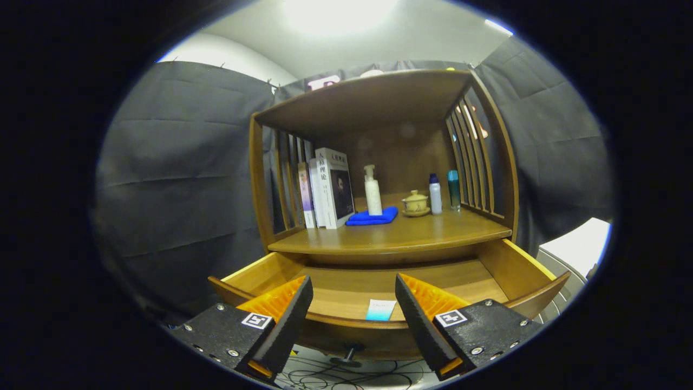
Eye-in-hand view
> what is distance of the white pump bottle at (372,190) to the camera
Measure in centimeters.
56.8 cm
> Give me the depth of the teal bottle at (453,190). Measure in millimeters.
505 mm
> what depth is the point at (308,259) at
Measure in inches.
19.9 in
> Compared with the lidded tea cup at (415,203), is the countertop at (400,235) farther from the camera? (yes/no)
no
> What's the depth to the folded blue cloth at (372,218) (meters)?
0.522 m
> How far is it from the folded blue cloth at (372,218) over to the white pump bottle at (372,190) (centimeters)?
10.6 cm
